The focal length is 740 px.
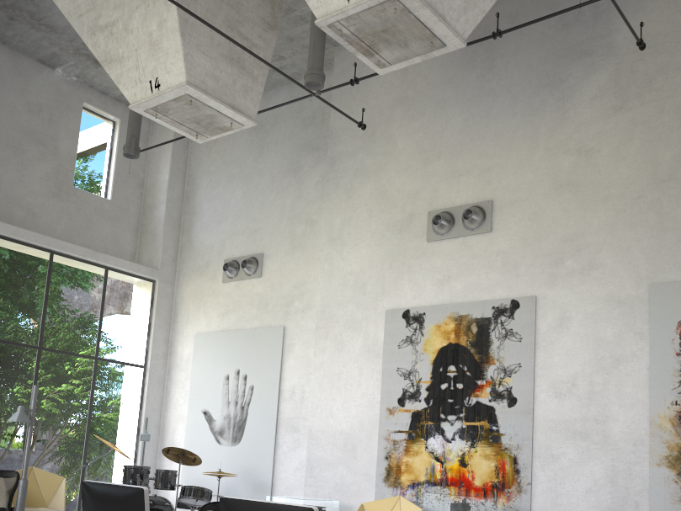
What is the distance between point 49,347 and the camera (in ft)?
102

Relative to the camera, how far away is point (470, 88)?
11242 millimetres

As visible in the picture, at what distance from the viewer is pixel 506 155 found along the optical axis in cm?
1055

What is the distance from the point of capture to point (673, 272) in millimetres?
8719

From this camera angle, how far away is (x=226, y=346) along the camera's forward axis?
13.6m

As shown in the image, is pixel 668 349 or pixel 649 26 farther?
pixel 649 26

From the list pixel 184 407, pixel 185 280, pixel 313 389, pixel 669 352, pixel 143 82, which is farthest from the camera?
pixel 185 280

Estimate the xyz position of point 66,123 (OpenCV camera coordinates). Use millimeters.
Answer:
(-5266, -2514, 14545)

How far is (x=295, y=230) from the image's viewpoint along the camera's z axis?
525 inches

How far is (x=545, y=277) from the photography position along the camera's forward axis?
9.68 m

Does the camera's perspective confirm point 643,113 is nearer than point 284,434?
Yes

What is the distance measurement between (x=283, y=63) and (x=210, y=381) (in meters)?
5.94

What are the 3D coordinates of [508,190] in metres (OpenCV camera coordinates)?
(2.30, -0.87, 10.37)

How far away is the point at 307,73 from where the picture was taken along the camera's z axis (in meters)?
8.39

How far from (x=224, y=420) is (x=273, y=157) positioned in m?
5.00

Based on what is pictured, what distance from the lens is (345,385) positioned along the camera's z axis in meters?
11.2

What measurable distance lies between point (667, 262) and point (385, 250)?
408 cm

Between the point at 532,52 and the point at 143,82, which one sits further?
the point at 532,52

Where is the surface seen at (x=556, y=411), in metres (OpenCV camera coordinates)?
(2.69, 1.93, 9.08)

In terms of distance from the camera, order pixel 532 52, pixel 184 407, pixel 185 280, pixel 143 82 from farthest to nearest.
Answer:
1. pixel 185 280
2. pixel 184 407
3. pixel 532 52
4. pixel 143 82

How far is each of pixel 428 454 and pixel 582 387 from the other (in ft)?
7.57

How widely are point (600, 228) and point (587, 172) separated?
792mm

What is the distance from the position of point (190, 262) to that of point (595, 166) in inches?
326
